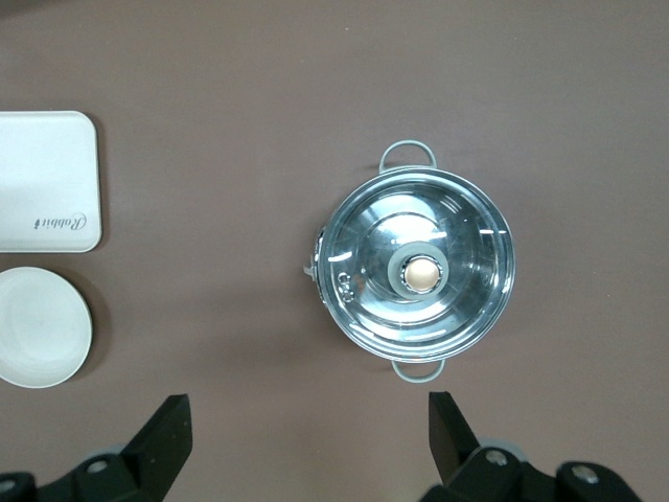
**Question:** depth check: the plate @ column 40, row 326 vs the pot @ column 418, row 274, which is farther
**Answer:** plate

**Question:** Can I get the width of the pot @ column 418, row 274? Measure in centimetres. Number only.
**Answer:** 24.3

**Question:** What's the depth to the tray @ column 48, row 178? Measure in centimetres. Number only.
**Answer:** 63.8

